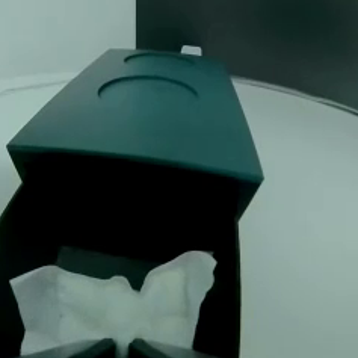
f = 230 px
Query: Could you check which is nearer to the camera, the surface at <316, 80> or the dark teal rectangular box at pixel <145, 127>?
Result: dark teal rectangular box at pixel <145, 127>
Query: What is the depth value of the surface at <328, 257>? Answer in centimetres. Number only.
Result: 18.1
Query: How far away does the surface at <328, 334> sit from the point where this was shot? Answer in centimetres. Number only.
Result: 13.1
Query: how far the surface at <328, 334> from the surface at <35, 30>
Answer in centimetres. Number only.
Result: 66.5
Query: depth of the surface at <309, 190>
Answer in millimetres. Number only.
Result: 240
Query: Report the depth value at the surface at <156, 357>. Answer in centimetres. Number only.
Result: 7.3
